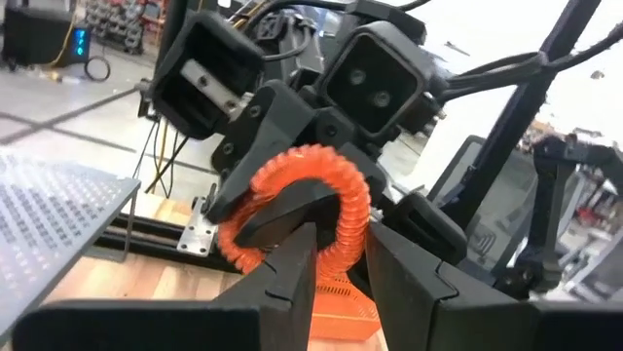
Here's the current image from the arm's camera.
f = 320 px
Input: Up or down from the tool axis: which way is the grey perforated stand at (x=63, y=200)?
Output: down
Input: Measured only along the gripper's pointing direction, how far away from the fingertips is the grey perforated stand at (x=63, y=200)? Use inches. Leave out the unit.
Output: 8.4
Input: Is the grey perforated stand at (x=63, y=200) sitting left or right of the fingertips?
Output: left
